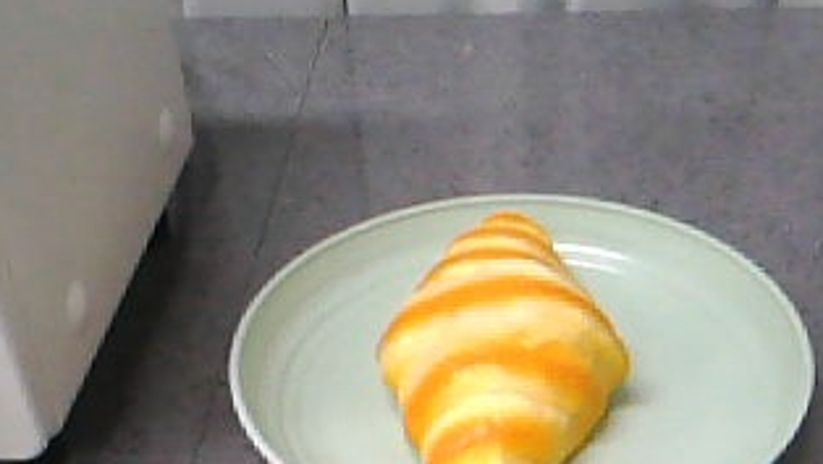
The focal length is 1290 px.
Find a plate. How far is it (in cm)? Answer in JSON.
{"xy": [708, 410], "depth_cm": 44.2}
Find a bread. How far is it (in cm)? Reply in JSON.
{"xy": [504, 363], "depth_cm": 40.8}
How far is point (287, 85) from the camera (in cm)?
66.8
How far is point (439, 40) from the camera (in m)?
0.700
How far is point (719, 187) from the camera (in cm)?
56.9
